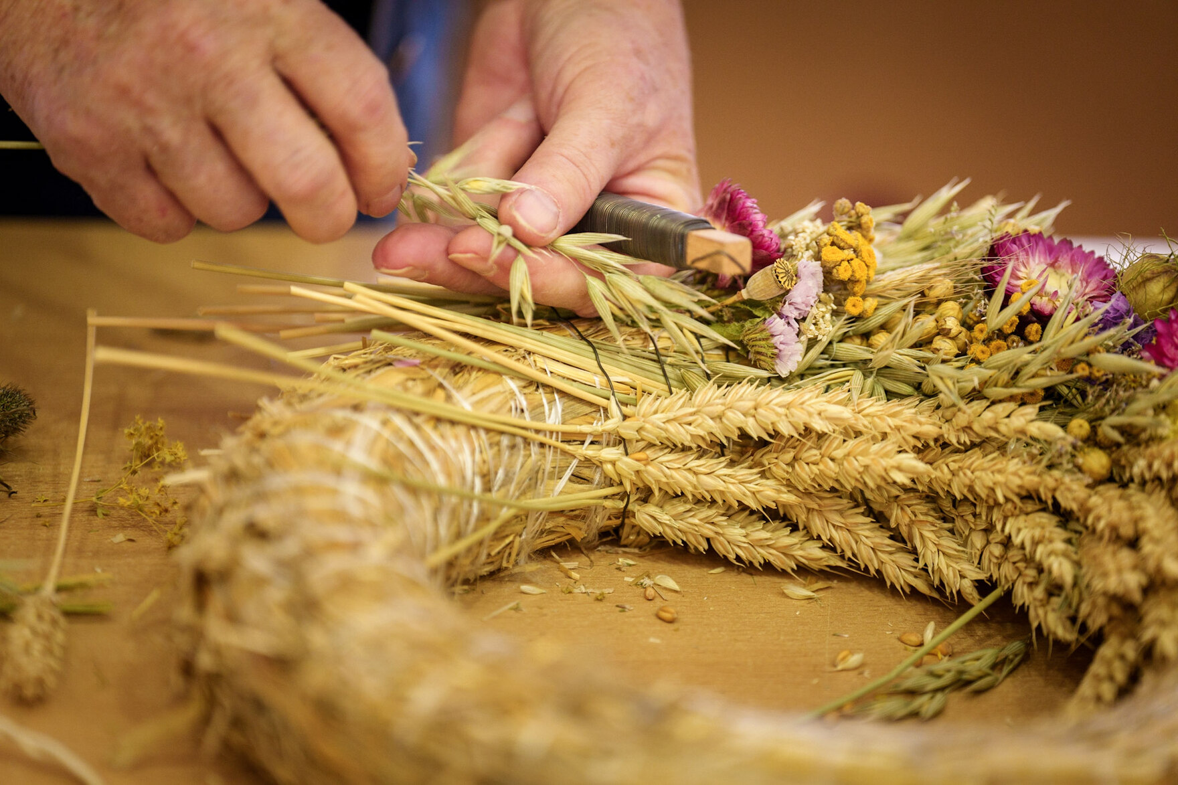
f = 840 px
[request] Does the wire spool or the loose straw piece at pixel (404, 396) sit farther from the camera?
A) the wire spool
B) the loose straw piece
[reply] A
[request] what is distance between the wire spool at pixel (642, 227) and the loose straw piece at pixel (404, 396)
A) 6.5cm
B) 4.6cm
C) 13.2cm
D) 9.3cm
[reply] D
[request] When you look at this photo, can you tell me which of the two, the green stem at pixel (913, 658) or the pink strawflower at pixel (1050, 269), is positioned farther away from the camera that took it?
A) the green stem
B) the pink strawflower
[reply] B
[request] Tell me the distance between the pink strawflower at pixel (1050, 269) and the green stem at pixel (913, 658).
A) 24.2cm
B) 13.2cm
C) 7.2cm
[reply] B
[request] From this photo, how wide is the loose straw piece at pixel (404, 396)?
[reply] 0.3cm
